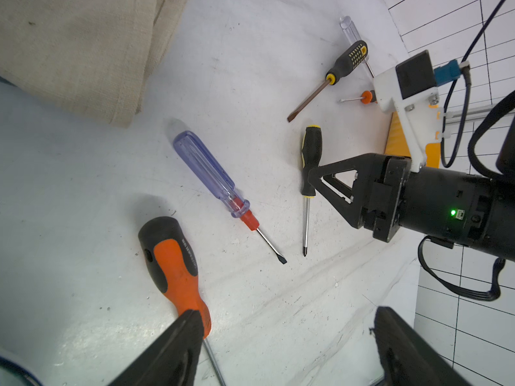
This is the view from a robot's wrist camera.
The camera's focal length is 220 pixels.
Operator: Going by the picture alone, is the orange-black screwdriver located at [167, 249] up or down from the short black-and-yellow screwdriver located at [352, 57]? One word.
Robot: down
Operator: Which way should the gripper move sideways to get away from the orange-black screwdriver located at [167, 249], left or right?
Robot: right
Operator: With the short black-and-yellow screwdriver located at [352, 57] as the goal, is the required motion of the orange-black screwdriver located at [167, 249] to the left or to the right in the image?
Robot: right
